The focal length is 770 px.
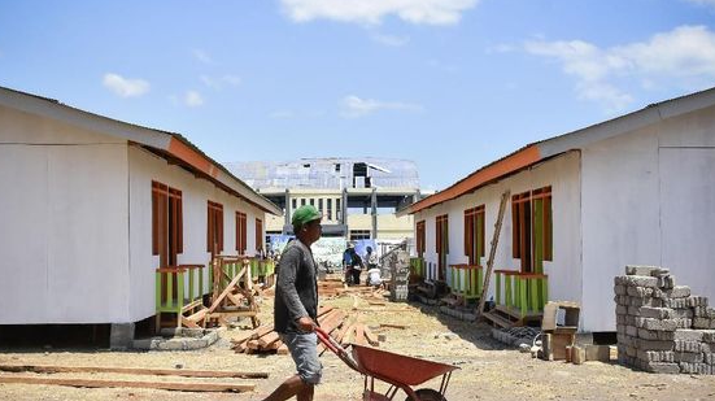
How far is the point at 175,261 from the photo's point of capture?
1412 cm

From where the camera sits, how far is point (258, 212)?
29870 mm

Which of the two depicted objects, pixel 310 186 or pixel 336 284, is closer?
pixel 336 284

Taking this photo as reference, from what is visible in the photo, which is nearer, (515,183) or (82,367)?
(82,367)

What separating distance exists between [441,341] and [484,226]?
555 centimetres

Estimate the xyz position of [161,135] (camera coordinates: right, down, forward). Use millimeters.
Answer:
(-2673, -885, 10420)

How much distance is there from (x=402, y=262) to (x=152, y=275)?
11092 millimetres

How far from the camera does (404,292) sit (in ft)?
72.1

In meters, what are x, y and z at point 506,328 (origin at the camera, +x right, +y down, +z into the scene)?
(2.48, 2.14, 12.75)

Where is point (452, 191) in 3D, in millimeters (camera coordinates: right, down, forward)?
(2250, -215, 18266)

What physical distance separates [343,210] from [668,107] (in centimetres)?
3472

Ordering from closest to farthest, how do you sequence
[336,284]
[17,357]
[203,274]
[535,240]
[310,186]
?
1. [17,357]
2. [535,240]
3. [203,274]
4. [336,284]
5. [310,186]

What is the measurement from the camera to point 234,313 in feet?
42.9

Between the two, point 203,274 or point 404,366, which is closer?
point 404,366

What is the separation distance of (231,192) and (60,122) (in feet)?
31.5

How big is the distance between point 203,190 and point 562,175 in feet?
27.2

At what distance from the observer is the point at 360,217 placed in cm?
4881

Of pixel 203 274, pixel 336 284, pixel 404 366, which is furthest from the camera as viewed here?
pixel 336 284

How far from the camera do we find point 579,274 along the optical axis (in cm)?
1107

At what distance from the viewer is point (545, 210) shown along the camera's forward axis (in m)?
13.0

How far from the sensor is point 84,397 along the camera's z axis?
25.2 ft

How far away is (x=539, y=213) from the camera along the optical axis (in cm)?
1354

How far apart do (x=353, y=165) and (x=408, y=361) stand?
149 ft
